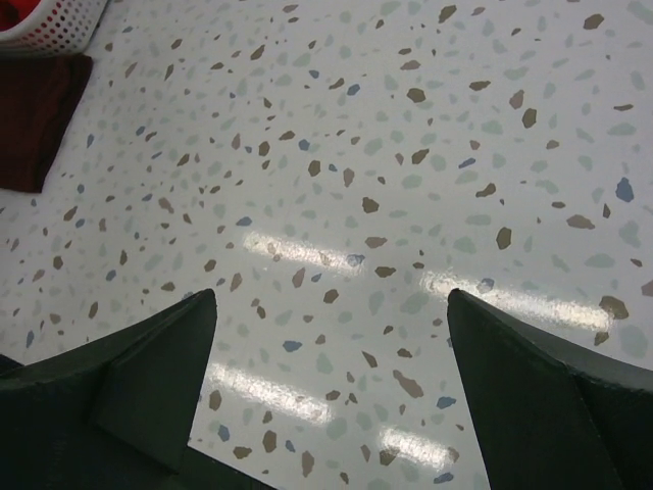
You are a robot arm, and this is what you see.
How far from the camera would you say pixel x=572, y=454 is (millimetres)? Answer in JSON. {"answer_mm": 72}
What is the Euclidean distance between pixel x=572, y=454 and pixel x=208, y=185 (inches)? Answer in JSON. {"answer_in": 17.9}
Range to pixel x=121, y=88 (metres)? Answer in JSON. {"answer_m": 0.563}
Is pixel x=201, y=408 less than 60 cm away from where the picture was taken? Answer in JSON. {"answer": true}
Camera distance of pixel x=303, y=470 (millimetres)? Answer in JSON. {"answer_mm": 353}
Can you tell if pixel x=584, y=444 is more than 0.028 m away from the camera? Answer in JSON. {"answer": true}
